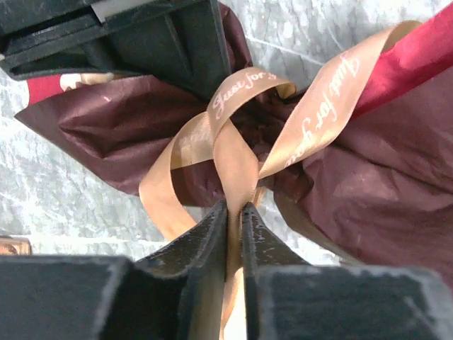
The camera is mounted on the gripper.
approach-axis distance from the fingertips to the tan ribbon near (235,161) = 1.5 centimetres
